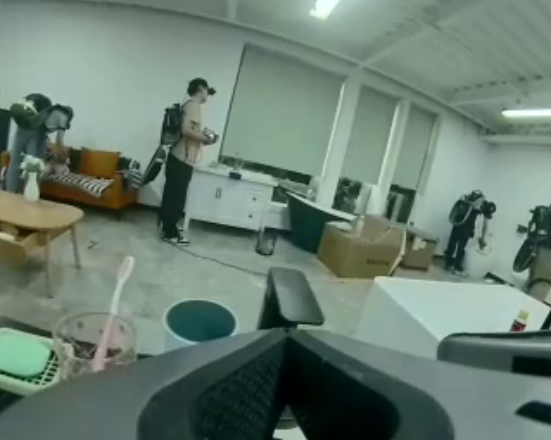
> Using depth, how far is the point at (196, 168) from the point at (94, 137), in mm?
1553 millimetres
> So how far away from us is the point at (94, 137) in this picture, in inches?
115.1 inches
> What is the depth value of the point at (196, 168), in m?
2.844 metres
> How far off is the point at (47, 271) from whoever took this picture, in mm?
1252 millimetres
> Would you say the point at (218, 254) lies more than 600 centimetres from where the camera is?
No
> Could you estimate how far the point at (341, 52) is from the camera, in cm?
304.8 centimetres
